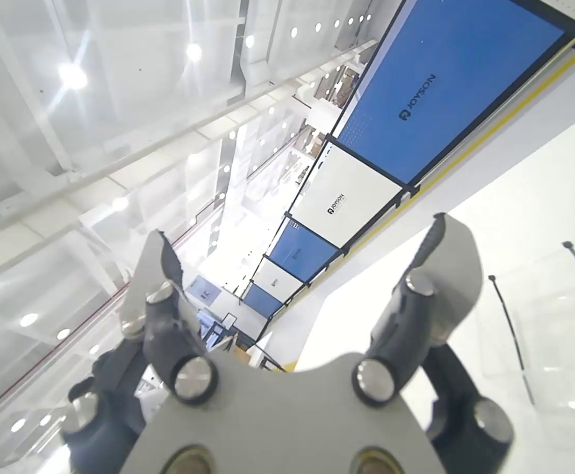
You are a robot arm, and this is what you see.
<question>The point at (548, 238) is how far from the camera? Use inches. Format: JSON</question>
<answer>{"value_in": 9.4}</answer>
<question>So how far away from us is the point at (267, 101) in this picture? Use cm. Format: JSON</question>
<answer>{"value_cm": 951.5}</answer>
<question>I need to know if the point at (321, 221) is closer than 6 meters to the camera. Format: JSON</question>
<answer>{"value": true}</answer>
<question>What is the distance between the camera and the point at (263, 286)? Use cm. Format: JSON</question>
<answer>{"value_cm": 504.9}</answer>
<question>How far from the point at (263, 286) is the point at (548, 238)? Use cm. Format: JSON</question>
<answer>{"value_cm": 496.7}</answer>
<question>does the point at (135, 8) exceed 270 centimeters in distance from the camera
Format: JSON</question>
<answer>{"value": true}</answer>
